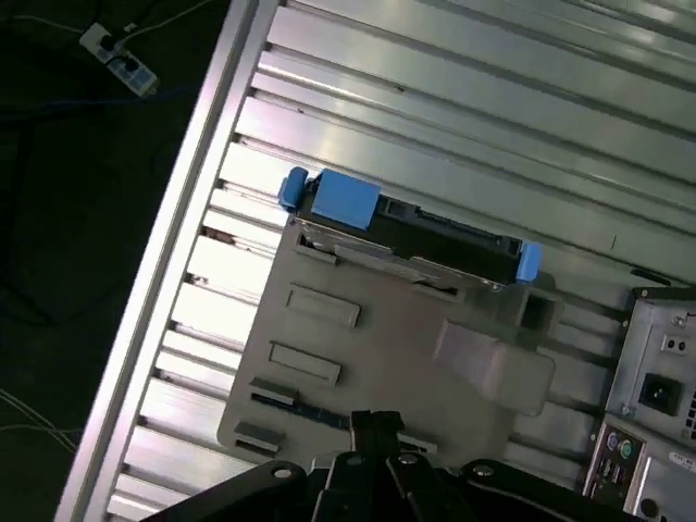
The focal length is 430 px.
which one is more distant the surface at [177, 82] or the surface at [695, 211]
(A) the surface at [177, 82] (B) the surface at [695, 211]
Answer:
A
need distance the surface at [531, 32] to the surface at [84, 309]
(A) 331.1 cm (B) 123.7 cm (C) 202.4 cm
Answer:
B
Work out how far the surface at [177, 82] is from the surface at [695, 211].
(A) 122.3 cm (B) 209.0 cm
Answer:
A
